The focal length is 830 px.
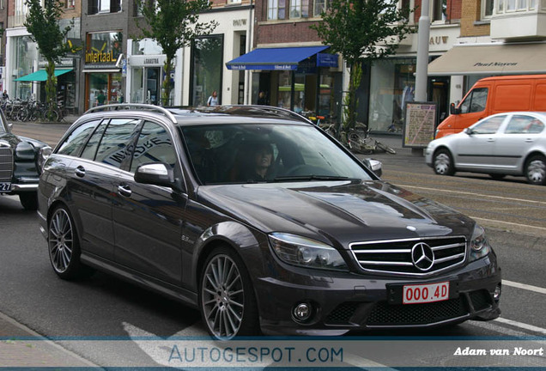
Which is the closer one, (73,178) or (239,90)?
(73,178)

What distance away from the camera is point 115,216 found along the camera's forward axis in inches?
250

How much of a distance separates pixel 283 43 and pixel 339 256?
35591 millimetres

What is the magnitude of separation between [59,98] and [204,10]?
1567 centimetres

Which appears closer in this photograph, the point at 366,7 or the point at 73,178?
the point at 73,178

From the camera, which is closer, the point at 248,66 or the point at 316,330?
the point at 316,330

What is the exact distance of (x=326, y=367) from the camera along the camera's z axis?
4.77m

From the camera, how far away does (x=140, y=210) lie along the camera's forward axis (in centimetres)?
599

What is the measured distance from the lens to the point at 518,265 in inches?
320

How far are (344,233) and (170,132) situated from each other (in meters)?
1.88

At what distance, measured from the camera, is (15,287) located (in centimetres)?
702

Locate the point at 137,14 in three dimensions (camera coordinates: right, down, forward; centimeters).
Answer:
(-815, -1032, 5025)

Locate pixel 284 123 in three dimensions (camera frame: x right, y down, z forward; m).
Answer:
(0.09, -0.49, 6.50)

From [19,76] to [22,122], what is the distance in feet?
59.4

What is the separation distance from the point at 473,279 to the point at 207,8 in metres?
35.3

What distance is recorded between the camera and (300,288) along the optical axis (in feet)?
15.2

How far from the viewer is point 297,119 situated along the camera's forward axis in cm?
680

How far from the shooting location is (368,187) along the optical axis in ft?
19.4

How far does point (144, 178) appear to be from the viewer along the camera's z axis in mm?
5711

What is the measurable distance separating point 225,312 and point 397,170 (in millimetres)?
16157

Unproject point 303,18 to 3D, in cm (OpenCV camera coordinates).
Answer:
(141, -774, 3862)

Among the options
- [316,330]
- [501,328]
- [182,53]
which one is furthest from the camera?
[182,53]

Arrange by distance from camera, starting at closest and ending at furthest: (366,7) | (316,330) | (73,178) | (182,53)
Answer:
(316,330) < (73,178) < (366,7) < (182,53)
